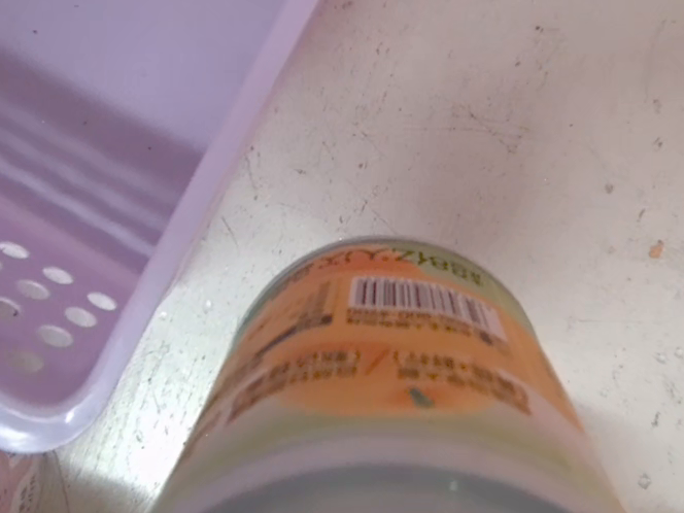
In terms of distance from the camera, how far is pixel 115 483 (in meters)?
0.255

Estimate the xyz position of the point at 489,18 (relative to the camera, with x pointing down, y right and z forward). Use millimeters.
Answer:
(-75, 50, 223)

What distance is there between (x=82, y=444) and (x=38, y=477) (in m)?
0.017

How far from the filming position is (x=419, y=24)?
0.223 m

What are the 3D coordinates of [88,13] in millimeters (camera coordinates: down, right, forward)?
(-74, -81, 226)

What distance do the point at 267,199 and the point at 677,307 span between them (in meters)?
0.147

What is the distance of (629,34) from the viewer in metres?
0.222

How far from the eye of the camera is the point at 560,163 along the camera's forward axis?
23.0 centimetres

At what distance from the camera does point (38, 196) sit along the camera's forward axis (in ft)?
0.777

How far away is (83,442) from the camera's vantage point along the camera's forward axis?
0.253m

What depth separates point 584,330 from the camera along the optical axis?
0.240 metres

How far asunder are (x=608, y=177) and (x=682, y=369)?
2.75 inches

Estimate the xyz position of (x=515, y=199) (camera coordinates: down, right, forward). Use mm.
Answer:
(-19, 60, 233)

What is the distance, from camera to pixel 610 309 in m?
0.238

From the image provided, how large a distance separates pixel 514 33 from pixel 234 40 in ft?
0.306

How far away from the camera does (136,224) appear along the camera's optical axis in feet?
0.776
